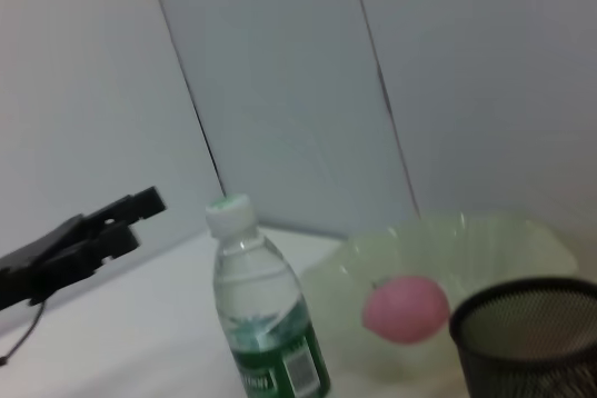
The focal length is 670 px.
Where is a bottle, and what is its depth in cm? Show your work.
Location: (269, 346)
Opposite edges: (225, 335), (307, 306)
Span in the image = sqrt((307 - 225)^2 + (335 - 306)^2) = 87 px
Actual span: about 5.8 cm
Distance from the camera = focal length * actual span / span in the image = 670 * 5.8 / 87 = 44.7 cm
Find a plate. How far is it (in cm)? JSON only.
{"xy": [464, 239], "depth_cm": 60.3}
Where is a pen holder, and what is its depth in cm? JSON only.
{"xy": [530, 346], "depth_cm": 38.2}
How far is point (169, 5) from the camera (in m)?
0.907
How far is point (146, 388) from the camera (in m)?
0.612
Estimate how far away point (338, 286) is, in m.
0.606
